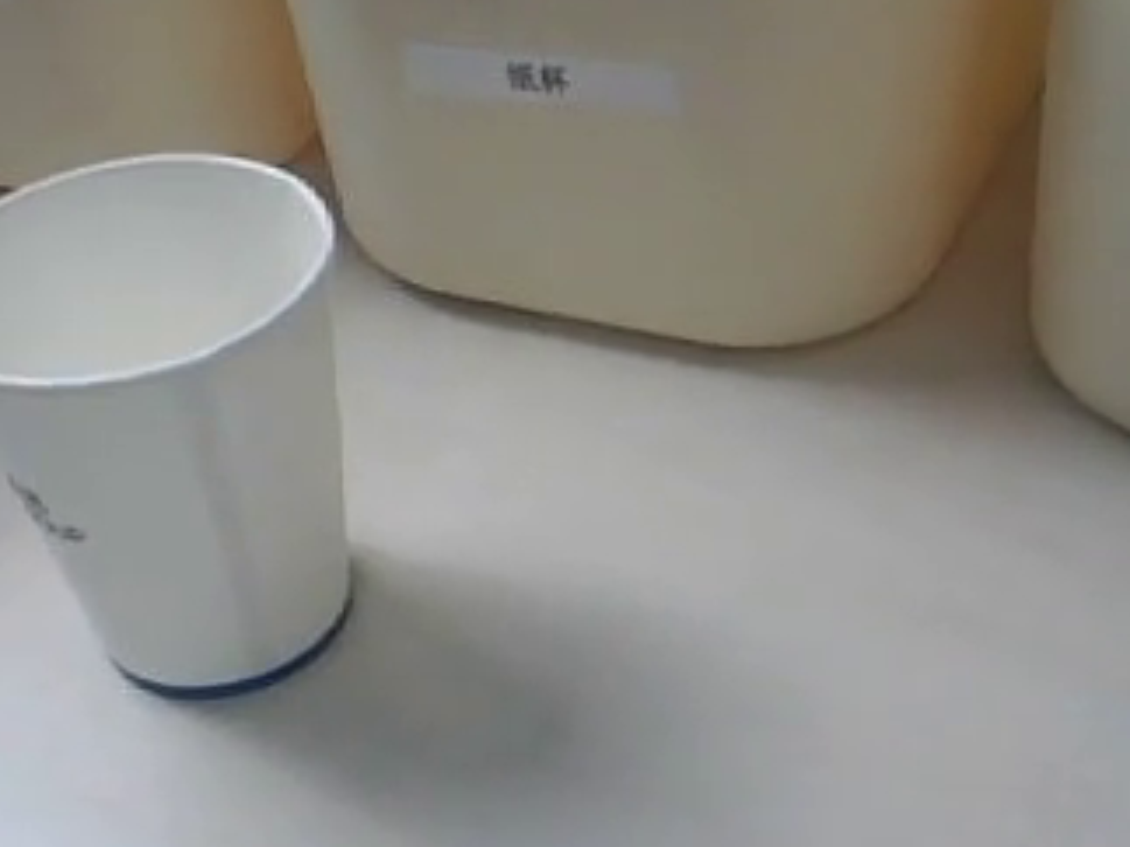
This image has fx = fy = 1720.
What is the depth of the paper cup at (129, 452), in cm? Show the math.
True span ≈ 9.9 cm
Edge pixels: (117, 161), (140, 682)
Apparent span = √((140 − 117)² + (682 − 161)²) = 522 px
Distance = focal length × true span / apparent span = 1720 × 9.9 / 522 = 32.6 cm
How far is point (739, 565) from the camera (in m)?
0.351
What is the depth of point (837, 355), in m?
0.396
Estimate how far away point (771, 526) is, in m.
0.358
